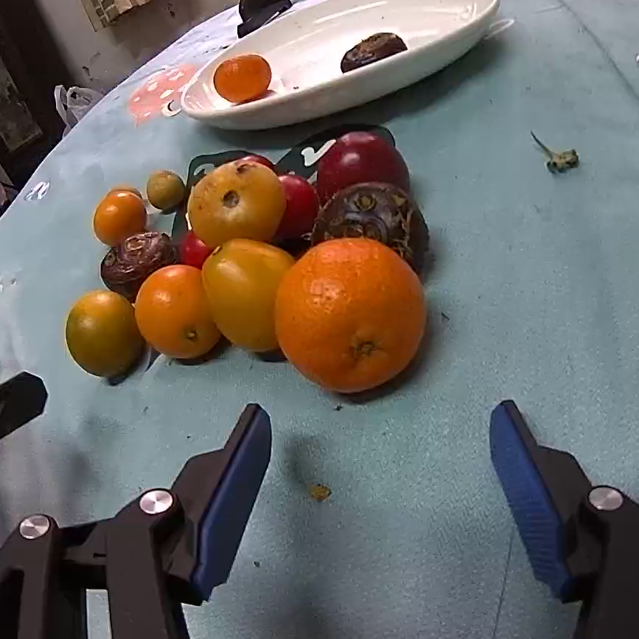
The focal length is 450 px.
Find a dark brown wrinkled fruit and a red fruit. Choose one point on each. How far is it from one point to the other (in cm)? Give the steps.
Dark brown wrinkled fruit: at (371, 209), depth: about 15.5 cm
Red fruit: at (362, 156), depth: about 17.4 cm
Offset across the image: about 2.6 cm
Depth offset = 17.4 - 15.5 = 1.9 cm
Total distance = sqrt(offset across the image^2 + depth offset^2) = sqrt(2.6^2 + 1.9^2) = 3.2 cm
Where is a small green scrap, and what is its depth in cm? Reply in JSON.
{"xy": [559, 163], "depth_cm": 17.6}
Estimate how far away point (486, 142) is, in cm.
20.5
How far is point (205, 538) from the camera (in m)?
0.067
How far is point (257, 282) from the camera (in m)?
0.146
